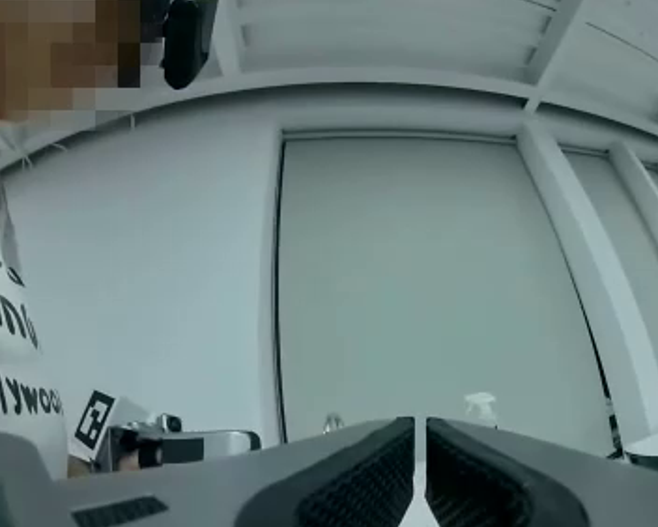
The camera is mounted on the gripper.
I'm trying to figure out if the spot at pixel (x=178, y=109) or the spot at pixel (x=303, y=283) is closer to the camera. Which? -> The spot at pixel (x=303, y=283)
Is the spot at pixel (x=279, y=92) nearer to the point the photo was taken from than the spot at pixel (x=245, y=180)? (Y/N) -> N
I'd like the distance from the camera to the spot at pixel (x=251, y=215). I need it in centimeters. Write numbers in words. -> One hundred twenty-three centimetres
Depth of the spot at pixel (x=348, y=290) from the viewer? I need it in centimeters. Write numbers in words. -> One hundred twenty-three centimetres
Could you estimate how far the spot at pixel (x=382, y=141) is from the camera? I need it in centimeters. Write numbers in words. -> One hundred sixty-three centimetres
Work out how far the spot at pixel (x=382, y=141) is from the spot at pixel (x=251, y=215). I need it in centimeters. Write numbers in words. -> Ninety-one centimetres
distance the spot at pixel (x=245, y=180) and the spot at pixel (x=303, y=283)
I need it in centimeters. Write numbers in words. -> Fifty-four centimetres
